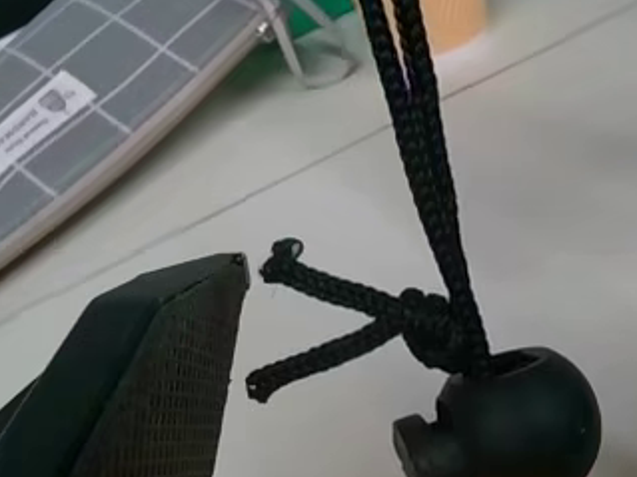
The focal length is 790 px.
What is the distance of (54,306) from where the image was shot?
0.959 ft

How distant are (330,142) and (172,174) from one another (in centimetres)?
7.1

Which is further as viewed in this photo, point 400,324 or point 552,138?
point 552,138

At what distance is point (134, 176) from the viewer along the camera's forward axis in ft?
1.17

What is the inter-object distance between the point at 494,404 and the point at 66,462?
4.4cm

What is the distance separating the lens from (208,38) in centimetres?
35.3

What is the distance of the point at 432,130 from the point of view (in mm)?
93

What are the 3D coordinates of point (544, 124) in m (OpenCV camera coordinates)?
(0.080, -0.041, 0.274)

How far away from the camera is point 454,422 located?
0.09m

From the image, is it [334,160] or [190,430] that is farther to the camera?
[334,160]

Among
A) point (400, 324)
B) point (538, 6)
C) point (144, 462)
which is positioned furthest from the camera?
point (538, 6)

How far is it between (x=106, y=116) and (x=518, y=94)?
0.562 ft

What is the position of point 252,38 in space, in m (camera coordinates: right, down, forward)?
(-0.028, -0.088, 0.352)

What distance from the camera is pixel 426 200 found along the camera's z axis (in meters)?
0.09

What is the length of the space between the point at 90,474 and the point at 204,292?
0.03 metres

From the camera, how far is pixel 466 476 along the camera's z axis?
0.296ft

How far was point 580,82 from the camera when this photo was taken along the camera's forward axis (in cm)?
28.8

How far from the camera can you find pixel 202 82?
349 millimetres

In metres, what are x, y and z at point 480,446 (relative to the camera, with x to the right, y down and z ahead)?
(0.018, 0.023, 0.087)

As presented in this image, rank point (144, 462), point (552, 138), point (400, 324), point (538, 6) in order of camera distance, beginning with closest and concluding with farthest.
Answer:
point (144, 462) < point (400, 324) < point (552, 138) < point (538, 6)

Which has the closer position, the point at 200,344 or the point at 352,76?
the point at 200,344

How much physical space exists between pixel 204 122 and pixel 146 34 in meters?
0.05
